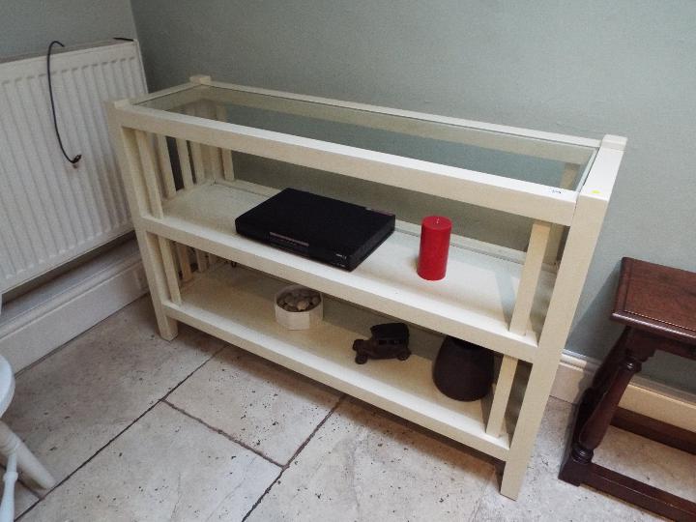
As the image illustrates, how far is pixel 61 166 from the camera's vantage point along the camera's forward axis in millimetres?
1320

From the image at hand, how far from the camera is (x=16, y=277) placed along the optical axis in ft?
4.25

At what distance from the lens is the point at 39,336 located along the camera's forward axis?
1.39 metres

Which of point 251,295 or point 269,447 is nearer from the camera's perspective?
point 269,447

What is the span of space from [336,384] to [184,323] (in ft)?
1.88

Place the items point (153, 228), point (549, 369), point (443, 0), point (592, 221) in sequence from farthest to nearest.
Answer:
point (153, 228)
point (443, 0)
point (549, 369)
point (592, 221)

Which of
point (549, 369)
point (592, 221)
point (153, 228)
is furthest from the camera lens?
point (153, 228)

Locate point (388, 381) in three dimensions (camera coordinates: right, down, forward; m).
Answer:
(0.10, 0.29, 1.15)

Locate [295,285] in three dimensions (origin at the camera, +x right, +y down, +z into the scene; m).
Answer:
(-0.15, 0.07, 1.41)

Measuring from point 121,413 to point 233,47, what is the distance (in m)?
1.03

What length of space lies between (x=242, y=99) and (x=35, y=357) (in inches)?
37.8

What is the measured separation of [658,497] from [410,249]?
73cm

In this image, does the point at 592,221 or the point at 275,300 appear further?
the point at 275,300

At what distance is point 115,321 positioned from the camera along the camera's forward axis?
61.4 inches

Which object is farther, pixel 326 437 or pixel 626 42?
pixel 326 437

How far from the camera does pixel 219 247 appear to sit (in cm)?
115

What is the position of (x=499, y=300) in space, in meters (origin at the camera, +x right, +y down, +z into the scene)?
(0.31, 0.08, 0.97)

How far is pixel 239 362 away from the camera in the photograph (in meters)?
1.39

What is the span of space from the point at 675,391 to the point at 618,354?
0.84 ft

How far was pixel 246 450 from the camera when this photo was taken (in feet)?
3.76

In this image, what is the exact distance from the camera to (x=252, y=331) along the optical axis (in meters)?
1.30

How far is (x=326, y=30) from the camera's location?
1192 millimetres

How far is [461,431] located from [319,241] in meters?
0.52
